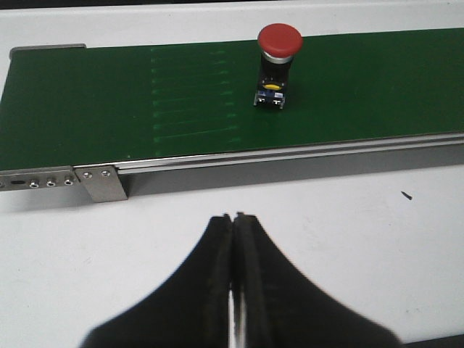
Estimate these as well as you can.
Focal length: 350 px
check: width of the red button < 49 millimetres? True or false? True
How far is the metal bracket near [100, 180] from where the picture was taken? 331 millimetres
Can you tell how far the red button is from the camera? 295 millimetres
